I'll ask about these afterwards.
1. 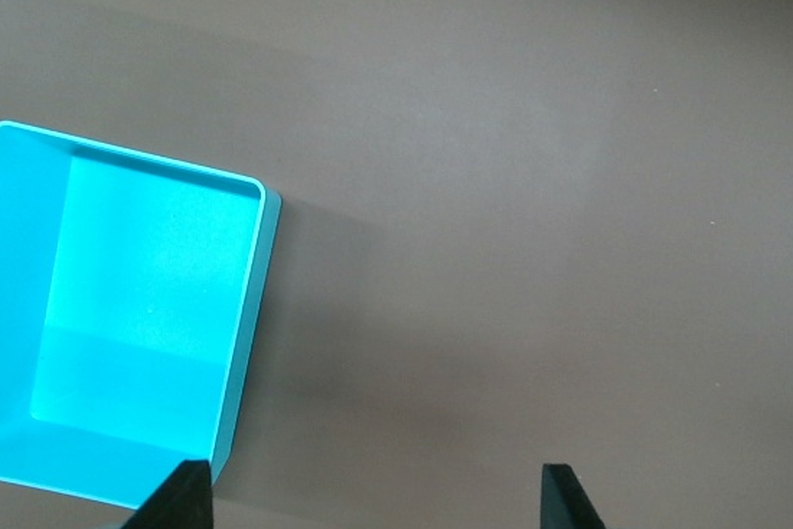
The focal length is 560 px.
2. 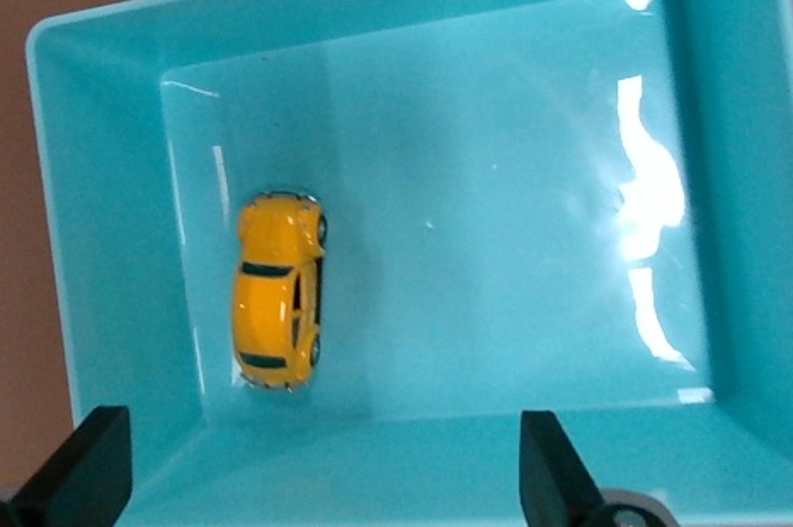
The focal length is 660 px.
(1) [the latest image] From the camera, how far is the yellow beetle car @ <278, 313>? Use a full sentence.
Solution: Seen from the camera, the yellow beetle car @ <278, 313> lies at a depth of 34.4 centimeters.
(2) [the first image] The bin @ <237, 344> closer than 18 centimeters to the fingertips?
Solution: No
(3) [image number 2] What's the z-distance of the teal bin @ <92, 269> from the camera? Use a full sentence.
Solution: The depth of the teal bin @ <92, 269> is 32.5 centimeters.
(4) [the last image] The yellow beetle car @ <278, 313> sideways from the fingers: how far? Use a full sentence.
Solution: The arm's lateral step to align the jaws with the yellow beetle car @ <278, 313> is 3.8 centimeters left.
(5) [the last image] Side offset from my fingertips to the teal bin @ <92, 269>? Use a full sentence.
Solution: The side offset from the fingertips to the teal bin @ <92, 269> works out to 12.7 centimeters left.
